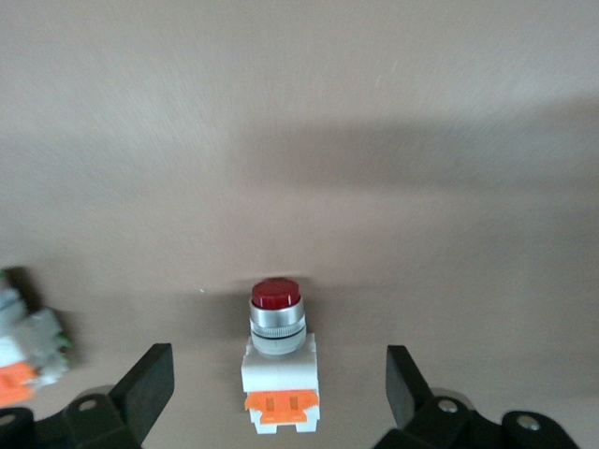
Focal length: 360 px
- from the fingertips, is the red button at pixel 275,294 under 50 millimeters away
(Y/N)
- Y
